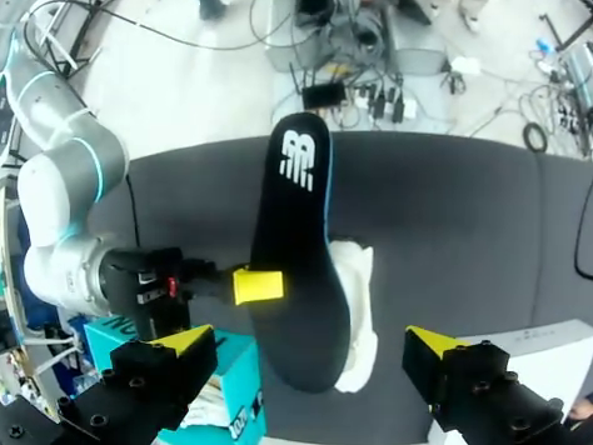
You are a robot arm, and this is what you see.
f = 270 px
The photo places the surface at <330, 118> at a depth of 44 inches.
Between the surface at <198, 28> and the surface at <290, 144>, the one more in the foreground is the surface at <290, 144>.
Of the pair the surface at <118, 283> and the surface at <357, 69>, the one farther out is the surface at <357, 69>.
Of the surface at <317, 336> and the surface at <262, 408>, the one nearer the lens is the surface at <317, 336>.
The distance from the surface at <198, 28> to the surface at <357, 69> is 50 inches.
